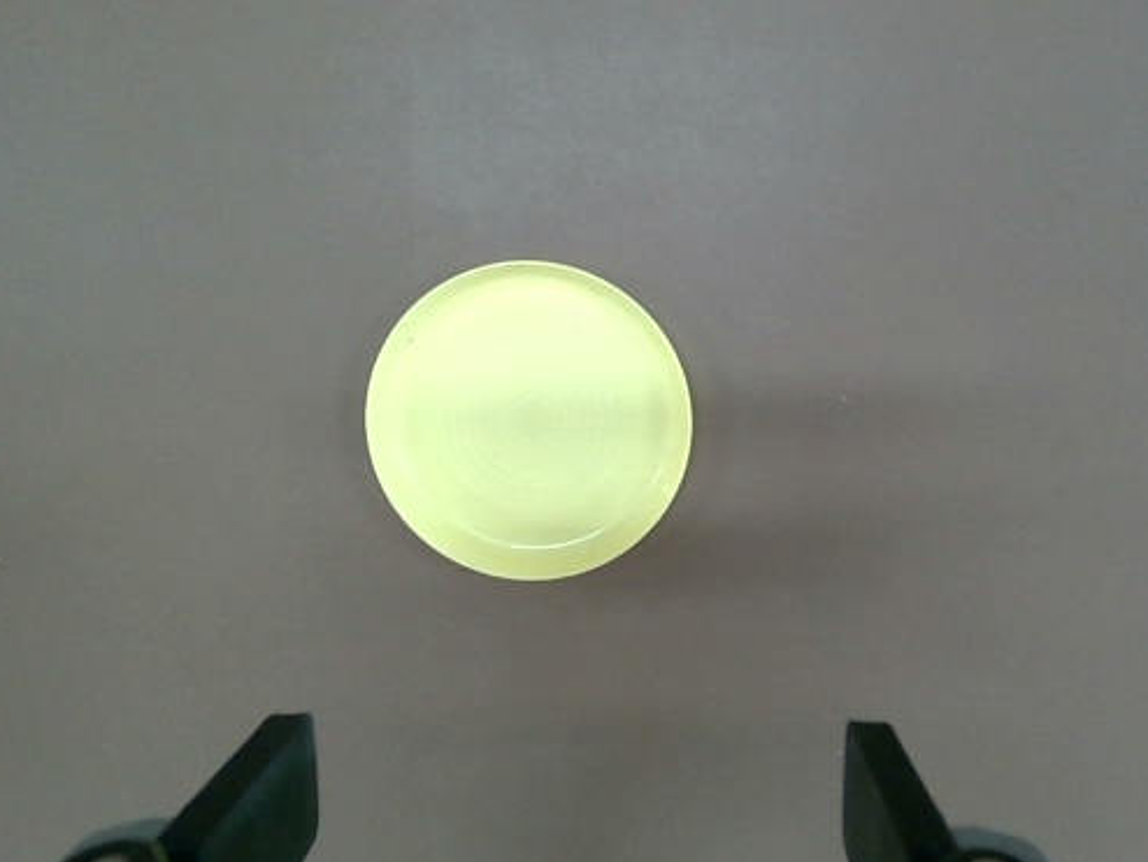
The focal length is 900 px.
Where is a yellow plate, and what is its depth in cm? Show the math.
Position in the image: (528, 421)
Endpoints: (366, 420), (693, 420)
Size in pixels = 693 - 366 = 327 px
Physical size ≈ 18.8 cm
Distance from the camera = focal length × physical size / size in pixels = 900 × 18.8 / 327 = 51.7 cm
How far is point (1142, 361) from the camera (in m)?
0.524
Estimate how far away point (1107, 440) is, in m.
0.533
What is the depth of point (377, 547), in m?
0.542
